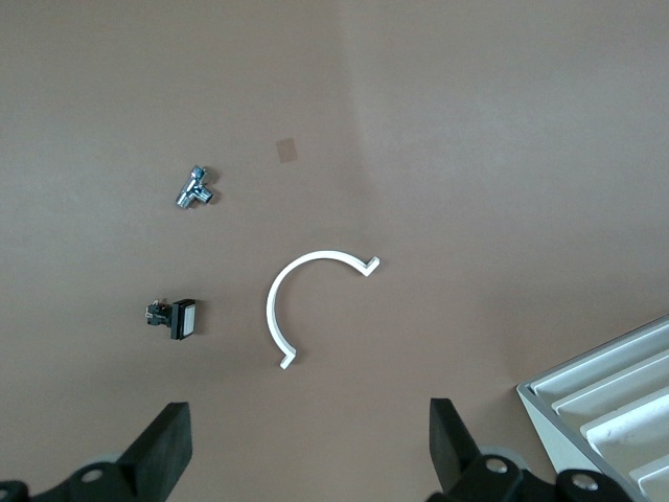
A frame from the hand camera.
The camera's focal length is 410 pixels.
### Is the white curved strip to your left, gripper-wise?
no

### How far would the fingers have to move in a straight line to touch the little metal fitting near (x=193, y=190)?
437 mm

### How far does the white curved strip lie from the point of view of this shot?
544 mm

### Per the end effector's camera, does it need to go up or down to point at the white curved strip?
up

